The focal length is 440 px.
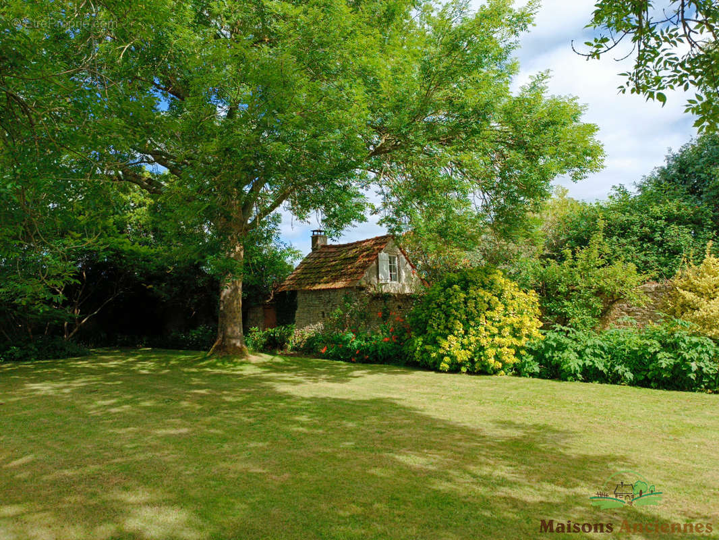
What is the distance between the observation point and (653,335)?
10.4 meters

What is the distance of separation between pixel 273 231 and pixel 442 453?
9.74m

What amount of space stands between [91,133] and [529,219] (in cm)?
1112

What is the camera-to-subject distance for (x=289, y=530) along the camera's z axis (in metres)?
3.43

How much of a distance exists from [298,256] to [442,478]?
58.5ft

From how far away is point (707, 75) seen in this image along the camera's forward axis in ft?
15.9

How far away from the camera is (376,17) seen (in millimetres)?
13086

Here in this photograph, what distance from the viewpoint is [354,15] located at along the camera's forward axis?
10.9 meters

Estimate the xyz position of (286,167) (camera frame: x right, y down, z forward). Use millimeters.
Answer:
(-1566, -2221, 9516)

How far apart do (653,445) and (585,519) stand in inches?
112

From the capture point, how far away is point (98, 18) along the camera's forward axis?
6320 mm

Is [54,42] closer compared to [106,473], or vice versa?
[106,473]

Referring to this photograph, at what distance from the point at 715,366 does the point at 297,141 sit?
999cm

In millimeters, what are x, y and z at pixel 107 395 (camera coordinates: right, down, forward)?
(-5194, 2580, 9086)

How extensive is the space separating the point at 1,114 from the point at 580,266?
50.5ft

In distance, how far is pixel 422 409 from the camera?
7.84m

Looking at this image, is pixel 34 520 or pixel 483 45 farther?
pixel 483 45

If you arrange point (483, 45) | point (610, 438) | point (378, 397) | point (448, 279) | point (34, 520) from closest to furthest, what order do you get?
point (34, 520) < point (610, 438) < point (378, 397) < point (483, 45) < point (448, 279)

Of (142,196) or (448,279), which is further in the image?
(142,196)

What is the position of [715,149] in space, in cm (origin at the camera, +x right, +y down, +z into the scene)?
(1610, -545, 1994)

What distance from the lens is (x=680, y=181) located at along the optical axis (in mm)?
21031

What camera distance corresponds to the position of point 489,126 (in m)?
12.4

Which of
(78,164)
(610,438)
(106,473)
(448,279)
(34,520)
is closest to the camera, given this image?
(34,520)
